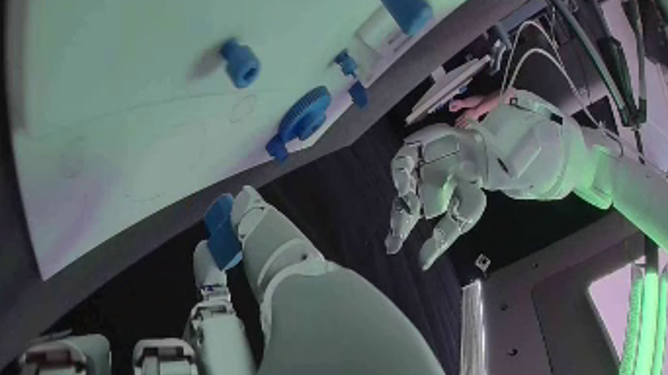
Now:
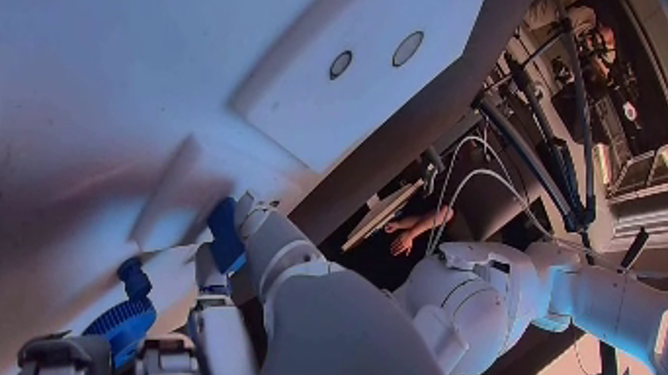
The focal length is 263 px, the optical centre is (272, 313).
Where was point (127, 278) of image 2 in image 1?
[343, 59]
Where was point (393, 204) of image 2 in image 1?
[458, 78]
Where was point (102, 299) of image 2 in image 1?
[318, 75]
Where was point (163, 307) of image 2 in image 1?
hidden
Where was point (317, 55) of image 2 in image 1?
out of view
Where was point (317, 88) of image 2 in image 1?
out of view
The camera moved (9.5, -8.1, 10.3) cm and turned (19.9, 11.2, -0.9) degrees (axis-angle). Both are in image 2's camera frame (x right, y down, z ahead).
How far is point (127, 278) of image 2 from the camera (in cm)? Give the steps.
In image 1: (343, 59)
Lens distortion: too large to triangulate
Depth ≈ 12.2 cm
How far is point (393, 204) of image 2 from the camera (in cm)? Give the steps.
In image 1: (458, 78)
Lens distortion: too large to triangulate
Depth ≈ 136.5 cm
